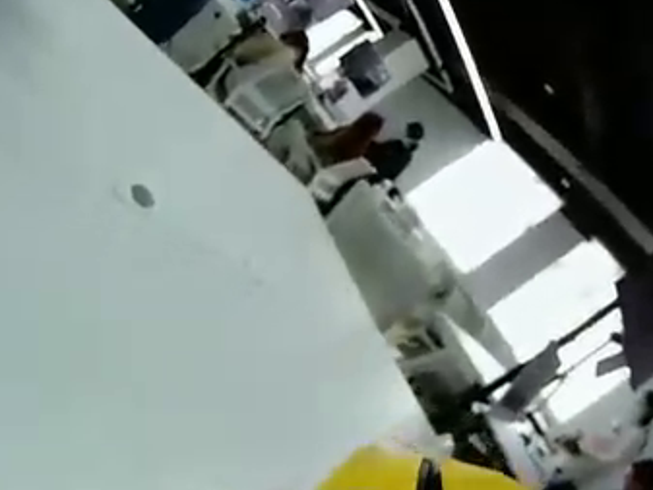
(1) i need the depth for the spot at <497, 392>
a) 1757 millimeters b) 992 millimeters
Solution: b
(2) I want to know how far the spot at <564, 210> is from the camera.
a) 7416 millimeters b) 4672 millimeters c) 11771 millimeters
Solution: b
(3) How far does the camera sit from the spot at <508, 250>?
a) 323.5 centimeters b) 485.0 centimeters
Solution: b
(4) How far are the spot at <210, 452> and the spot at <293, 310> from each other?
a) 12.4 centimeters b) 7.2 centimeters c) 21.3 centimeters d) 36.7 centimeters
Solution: d
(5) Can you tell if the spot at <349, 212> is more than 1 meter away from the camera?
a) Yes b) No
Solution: a
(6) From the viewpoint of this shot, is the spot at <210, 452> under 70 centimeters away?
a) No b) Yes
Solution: b
